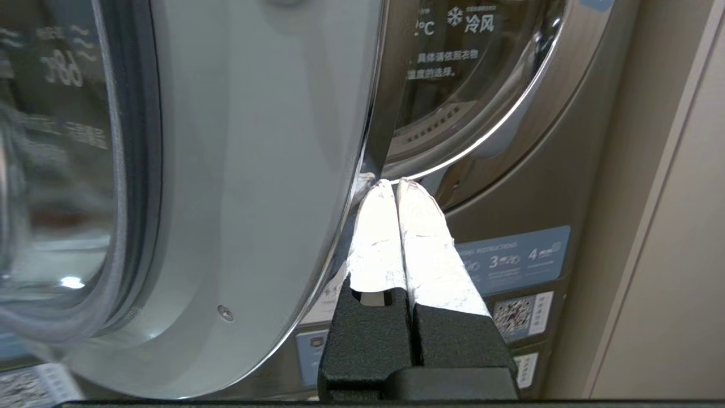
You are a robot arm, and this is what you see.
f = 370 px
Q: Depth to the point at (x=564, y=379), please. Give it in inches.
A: 26.0
